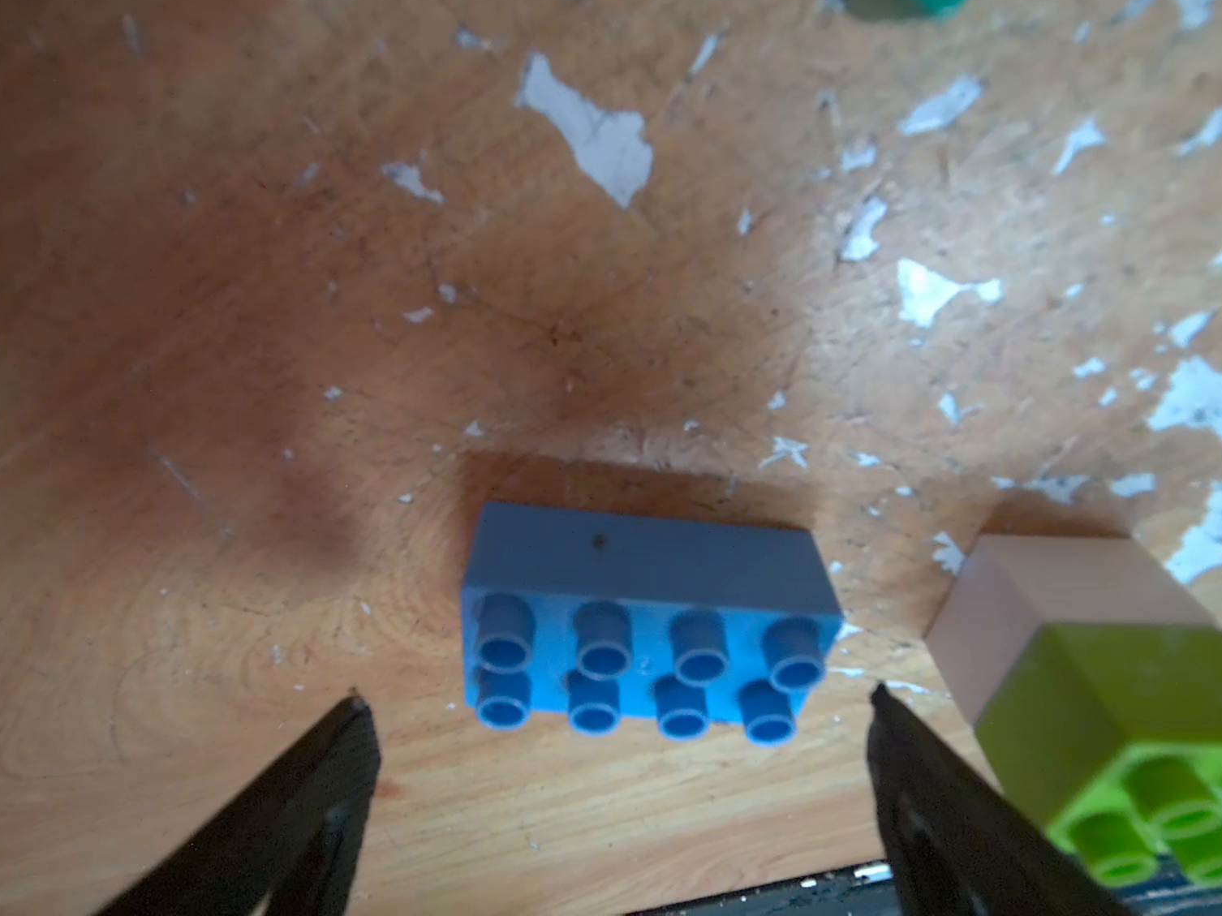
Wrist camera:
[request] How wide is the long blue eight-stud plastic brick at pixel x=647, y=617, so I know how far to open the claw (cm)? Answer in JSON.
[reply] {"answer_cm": 3.6}
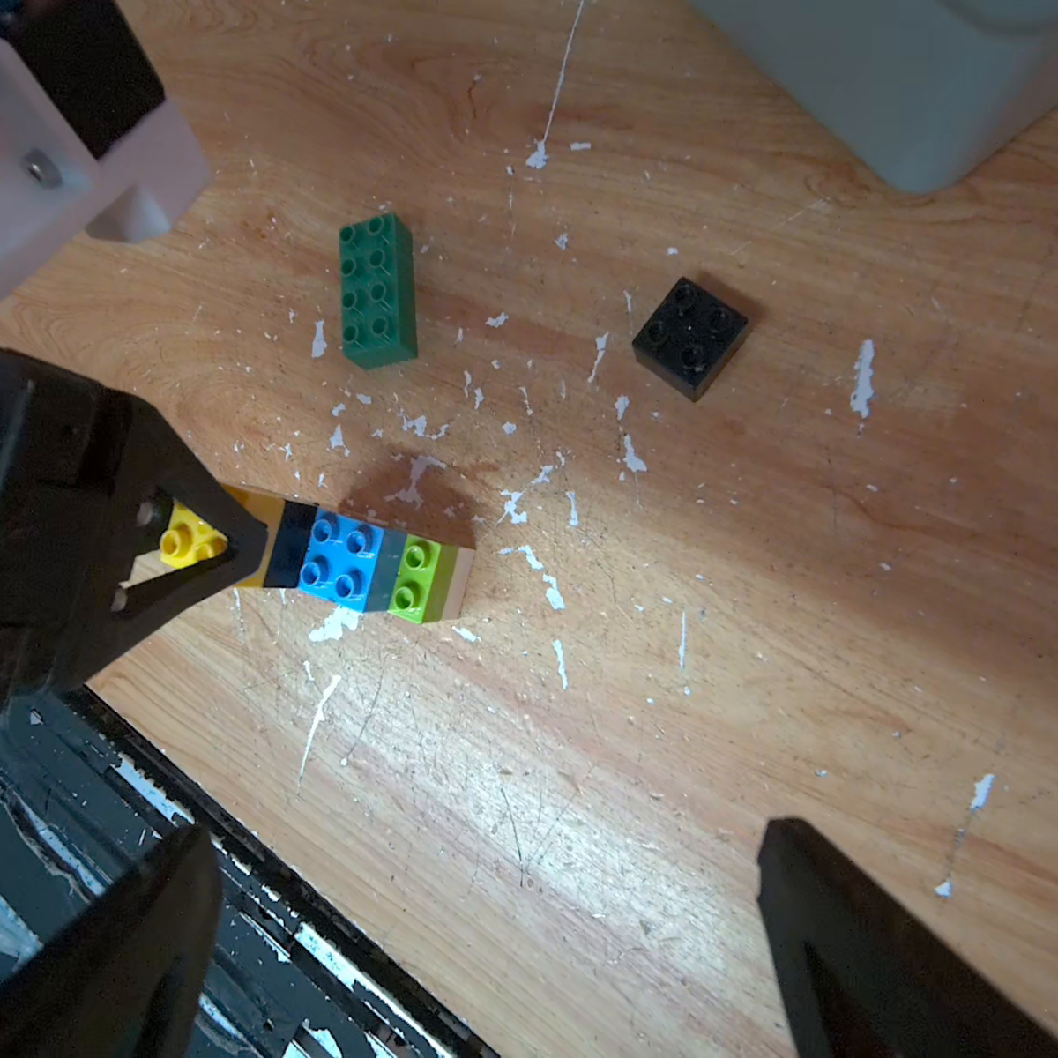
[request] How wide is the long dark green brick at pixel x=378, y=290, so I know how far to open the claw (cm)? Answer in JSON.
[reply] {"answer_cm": 3.5}
